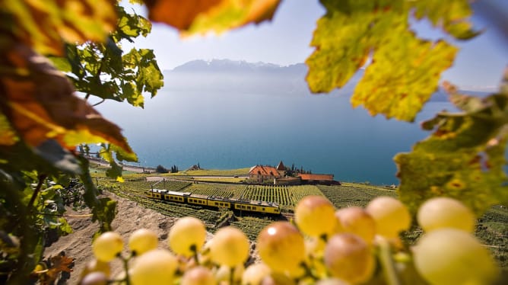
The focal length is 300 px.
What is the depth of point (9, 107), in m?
0.085
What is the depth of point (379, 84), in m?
0.088
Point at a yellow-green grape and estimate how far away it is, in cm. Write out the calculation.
Pixel: (445, 215)
Edges: (418, 212), (474, 219)
Span in pixels = √((474 - 418)² + (219 - 212)²) = 56 px
Real span ≈ 1.6 cm
Depth = focal length × real span / span in pixels = 300 × 1.6 / 56 = 8.6 cm
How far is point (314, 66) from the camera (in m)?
0.088
